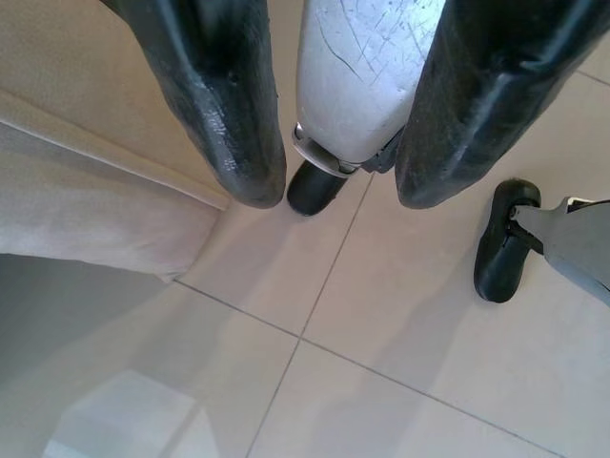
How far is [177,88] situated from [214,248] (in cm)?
67.5

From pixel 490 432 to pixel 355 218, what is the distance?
455 millimetres

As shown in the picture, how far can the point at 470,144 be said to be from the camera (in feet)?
0.22

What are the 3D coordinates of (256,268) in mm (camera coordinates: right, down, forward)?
(-88, 81, 707)

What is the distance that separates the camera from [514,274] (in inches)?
25.71

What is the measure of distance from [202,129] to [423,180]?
47 millimetres

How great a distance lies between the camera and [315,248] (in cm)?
70.3

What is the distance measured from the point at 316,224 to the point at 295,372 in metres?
0.27

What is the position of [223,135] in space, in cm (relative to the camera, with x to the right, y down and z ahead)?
(-1.4, -1.5, 6.5)

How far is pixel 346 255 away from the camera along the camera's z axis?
2.301ft

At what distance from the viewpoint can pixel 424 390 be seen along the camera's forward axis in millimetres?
692

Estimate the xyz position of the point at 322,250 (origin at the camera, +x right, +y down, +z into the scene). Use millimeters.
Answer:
(32, 47, 703)

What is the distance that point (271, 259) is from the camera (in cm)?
70.6

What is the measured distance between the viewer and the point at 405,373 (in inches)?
27.30

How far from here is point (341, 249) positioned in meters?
0.70

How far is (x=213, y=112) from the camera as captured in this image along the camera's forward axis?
61mm

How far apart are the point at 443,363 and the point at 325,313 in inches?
9.09

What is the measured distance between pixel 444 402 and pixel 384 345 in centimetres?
14.8
